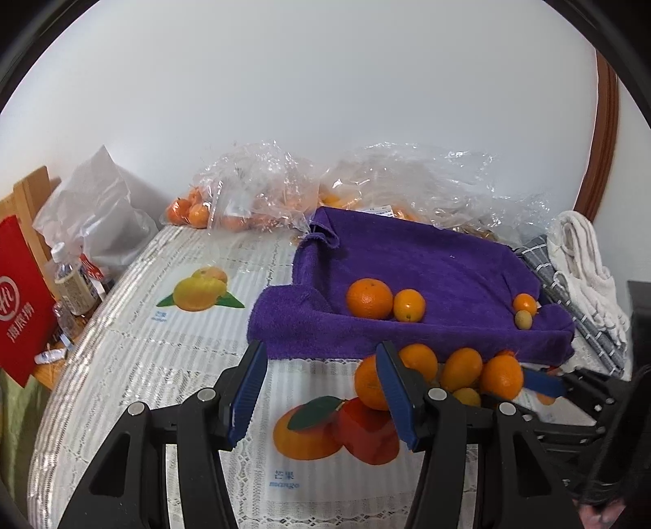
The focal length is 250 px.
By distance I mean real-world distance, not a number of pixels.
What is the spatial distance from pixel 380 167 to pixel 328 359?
0.310 meters

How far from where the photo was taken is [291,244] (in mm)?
308

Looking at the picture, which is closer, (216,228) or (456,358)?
(456,358)

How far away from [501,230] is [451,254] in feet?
0.533

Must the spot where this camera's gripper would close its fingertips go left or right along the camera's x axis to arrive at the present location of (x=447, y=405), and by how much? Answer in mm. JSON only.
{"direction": "right", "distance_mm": 41}

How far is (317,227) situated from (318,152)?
0.177 metres

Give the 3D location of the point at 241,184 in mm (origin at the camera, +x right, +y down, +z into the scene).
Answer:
(-109, -130, 302)

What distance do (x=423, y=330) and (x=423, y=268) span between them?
146mm

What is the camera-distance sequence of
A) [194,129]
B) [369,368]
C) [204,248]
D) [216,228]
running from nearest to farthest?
[369,368] < [204,248] < [216,228] < [194,129]

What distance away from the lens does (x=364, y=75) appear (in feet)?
0.981

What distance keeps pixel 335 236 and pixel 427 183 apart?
0.692 ft

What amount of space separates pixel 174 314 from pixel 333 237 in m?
0.186

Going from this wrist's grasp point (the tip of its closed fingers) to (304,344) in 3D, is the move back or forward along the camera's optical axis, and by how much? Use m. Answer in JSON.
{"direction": "forward", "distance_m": 0.047}

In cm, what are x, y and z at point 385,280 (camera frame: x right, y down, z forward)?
(6.8, -0.2, 26.9)

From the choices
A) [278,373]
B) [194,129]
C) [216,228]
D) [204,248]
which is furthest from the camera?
[194,129]

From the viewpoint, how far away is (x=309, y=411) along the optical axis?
0.151 meters

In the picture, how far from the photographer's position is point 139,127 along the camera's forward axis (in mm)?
319

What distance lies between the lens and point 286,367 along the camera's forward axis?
177 millimetres

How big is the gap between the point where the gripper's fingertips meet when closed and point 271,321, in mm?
56

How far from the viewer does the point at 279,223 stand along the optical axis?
11.88 inches

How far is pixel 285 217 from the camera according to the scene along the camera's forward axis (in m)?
0.302

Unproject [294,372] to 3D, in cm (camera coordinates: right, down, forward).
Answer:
(-2.1, 6.6, 17.4)

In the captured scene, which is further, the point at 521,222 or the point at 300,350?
the point at 521,222

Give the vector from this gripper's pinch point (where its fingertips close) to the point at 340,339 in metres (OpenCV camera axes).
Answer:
(0.013, 0.006, 0.046)

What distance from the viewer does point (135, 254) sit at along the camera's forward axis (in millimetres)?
354

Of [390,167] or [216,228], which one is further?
[390,167]

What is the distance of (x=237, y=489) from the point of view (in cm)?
10.0
